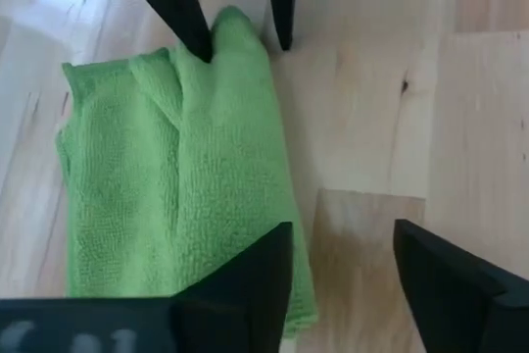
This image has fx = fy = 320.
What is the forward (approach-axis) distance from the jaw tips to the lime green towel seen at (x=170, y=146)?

5.6 centimetres

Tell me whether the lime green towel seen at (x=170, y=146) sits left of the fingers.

Yes

